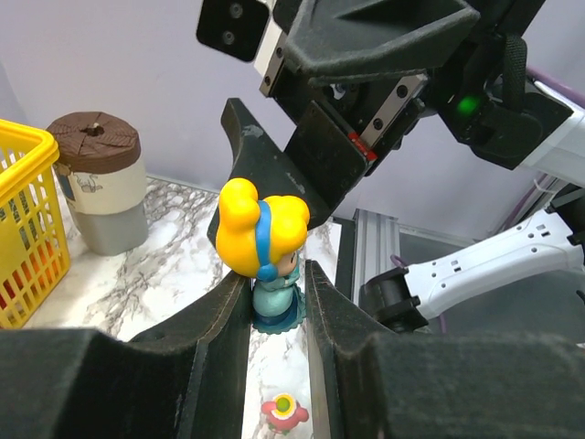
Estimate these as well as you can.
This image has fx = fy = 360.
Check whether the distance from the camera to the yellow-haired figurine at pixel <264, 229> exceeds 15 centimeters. No.
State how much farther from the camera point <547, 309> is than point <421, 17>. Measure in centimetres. Point <547, 309> sits deeper in the scene than point <421, 17>, by 54.4 centimeters.
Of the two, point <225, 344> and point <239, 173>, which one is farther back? Comparing how far point <225, 344> and point <239, 173> are from the camera, the farther is point <239, 173>.
